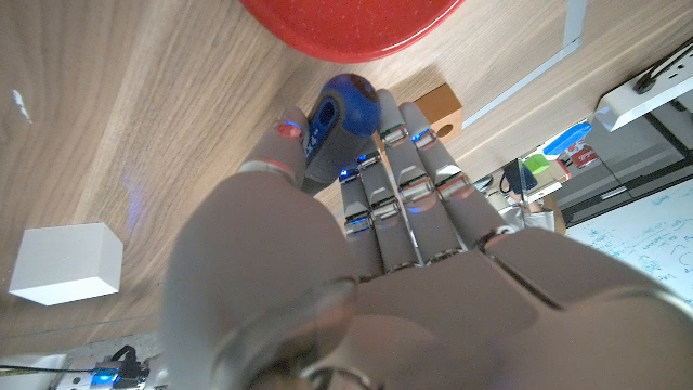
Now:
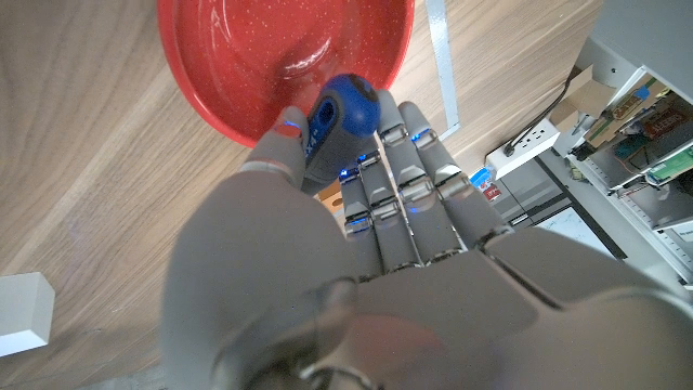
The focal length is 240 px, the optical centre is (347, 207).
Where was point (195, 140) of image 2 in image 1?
[232, 60]
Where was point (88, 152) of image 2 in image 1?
[114, 76]
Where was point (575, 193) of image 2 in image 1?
out of view
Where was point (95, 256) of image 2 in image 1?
[150, 209]
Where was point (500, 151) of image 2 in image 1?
[628, 87]
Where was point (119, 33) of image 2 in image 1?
out of view
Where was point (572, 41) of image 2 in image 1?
out of view
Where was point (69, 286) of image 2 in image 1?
[134, 239]
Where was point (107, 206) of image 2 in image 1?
[150, 151]
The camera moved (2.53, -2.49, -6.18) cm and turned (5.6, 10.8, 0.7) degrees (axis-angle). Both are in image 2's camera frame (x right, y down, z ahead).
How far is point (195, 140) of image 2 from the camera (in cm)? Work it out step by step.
Match in image 1: (232, 60)
Lens distortion: small, but non-square pixels can throw off triangulation
Estimated depth ≈ 23.9 cm
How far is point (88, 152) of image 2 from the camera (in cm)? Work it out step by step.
Match in image 1: (114, 76)
Lens distortion: small, but non-square pixels can throw off triangulation
Estimated depth ≈ 20.8 cm
